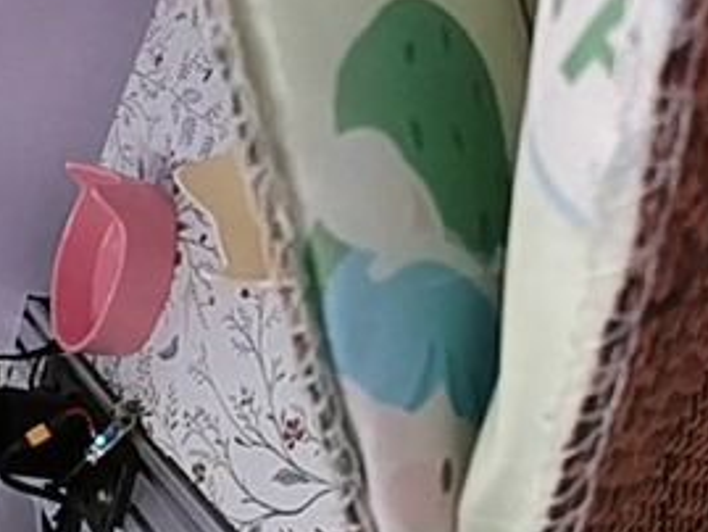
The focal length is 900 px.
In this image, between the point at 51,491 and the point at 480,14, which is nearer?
the point at 480,14

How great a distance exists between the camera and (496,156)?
3.07 inches

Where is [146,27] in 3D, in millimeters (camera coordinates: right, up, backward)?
(-197, 221, -809)

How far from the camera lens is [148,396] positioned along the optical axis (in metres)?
0.57

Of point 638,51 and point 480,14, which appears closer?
point 638,51

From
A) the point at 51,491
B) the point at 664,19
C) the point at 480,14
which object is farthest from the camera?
the point at 51,491

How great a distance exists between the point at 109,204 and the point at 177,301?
76 millimetres

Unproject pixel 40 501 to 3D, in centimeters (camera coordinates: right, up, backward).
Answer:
(-25.7, -19.0, -68.7)

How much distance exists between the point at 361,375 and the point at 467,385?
0.39 inches

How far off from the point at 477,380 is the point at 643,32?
0.03 meters

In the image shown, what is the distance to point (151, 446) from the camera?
1.822 ft

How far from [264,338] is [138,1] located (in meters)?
0.45

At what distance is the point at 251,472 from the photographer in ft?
1.50

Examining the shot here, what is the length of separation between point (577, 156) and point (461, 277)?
0.02 meters

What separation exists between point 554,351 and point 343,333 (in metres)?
0.02

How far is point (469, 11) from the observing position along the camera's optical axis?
76 millimetres

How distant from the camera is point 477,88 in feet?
0.25

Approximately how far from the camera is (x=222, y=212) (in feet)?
1.52

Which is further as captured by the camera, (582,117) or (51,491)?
(51,491)

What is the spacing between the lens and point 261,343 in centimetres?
47.5

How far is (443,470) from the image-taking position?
7.3 centimetres

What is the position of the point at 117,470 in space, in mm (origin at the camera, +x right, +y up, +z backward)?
(-156, -132, -565)

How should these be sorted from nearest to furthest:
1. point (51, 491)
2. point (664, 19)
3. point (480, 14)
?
1. point (664, 19)
2. point (480, 14)
3. point (51, 491)
